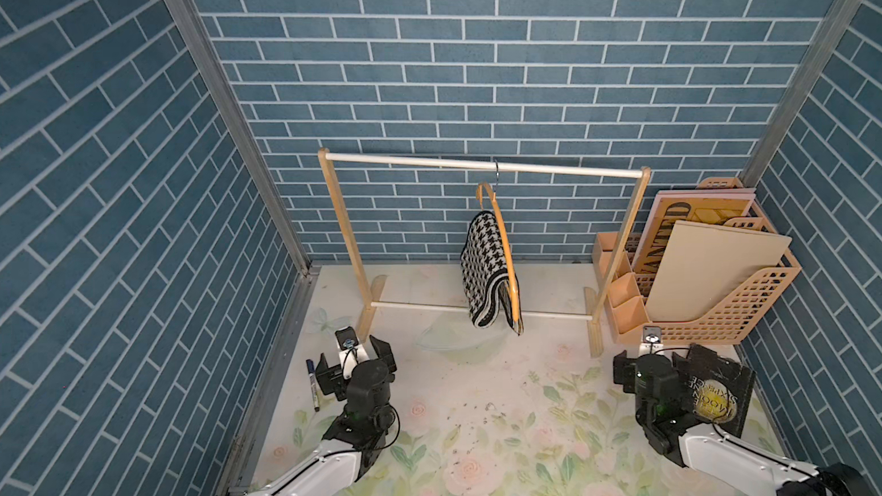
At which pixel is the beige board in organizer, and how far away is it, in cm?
(705, 259), 92.8 cm
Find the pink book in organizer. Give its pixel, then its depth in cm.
(669, 207), 97.3 cm
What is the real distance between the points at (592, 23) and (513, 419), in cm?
81.2
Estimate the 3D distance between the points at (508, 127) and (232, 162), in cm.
62.3
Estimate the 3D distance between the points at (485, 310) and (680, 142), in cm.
60.7
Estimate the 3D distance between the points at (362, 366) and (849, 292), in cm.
87.5
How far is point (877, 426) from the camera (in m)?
0.714
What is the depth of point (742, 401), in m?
0.944
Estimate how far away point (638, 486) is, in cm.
84.3
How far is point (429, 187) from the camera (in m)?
1.070
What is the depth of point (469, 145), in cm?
98.5
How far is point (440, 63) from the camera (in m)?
0.844
